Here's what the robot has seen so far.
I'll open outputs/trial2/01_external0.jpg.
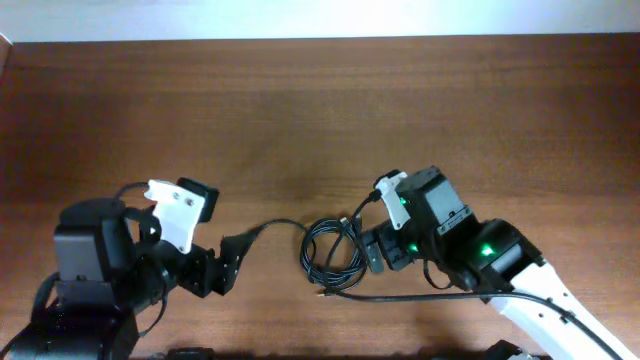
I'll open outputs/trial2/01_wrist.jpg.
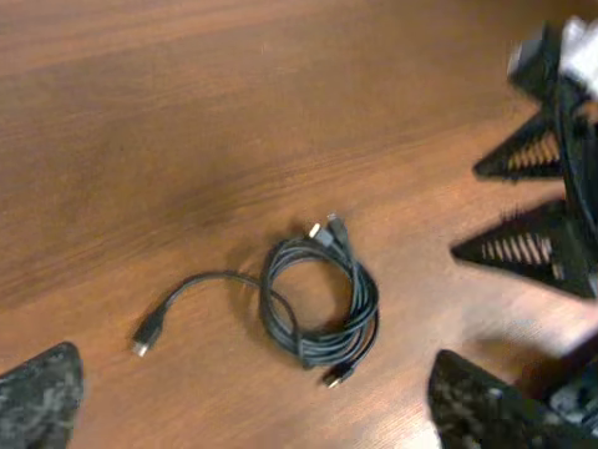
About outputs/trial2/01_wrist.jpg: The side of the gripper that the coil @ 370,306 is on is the right.
